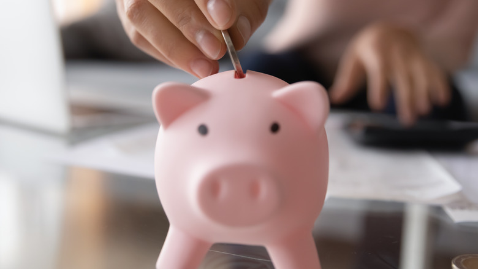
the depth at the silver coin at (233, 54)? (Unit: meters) 0.264 m
